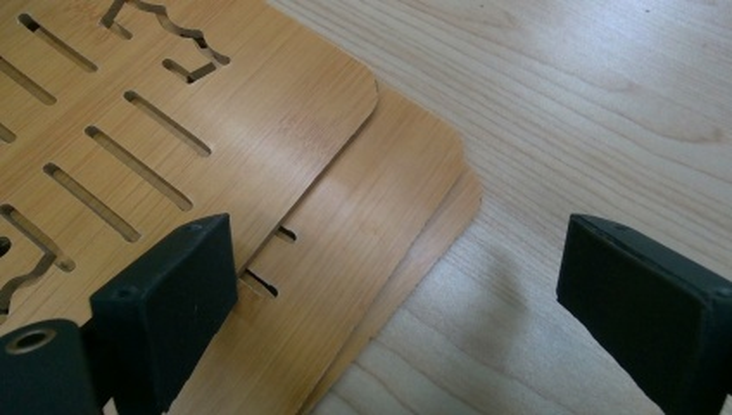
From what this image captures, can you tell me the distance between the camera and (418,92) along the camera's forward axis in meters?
0.131

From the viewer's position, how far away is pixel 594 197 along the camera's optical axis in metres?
0.122

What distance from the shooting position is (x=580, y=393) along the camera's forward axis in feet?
0.341

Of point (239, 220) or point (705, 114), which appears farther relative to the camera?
point (705, 114)

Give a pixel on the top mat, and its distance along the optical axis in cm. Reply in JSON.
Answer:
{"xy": [173, 104], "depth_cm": 11.7}

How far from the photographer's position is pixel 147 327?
5.6 centimetres

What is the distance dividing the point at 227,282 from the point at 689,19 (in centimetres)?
19.2

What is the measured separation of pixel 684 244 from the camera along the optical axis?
0.118 meters

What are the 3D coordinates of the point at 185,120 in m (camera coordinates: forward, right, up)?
(0.116, -0.055, 0.027)

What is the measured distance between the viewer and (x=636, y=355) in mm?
68

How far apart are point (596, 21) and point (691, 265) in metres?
0.119

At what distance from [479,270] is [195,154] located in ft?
0.302

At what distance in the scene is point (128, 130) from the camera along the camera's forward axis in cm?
11.4

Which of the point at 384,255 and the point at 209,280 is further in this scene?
the point at 384,255

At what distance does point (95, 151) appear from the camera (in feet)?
0.367

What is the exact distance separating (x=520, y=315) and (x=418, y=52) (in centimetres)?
9.5

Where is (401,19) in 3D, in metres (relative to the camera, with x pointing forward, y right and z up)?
(0.140, 0.014, 0.071)

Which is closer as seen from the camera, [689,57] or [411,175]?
[411,175]
